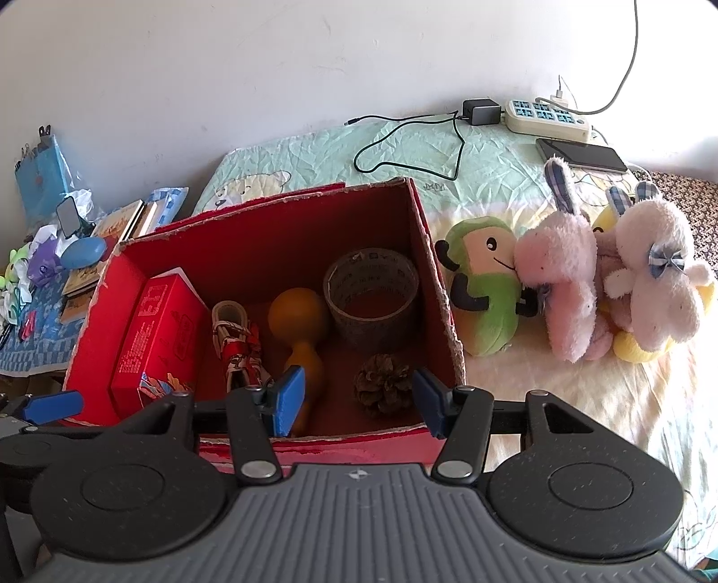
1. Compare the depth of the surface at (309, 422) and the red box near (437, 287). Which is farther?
The surface at (309, 422)
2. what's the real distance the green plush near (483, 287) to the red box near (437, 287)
9.2 centimetres
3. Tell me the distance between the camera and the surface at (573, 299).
21.4 centimetres
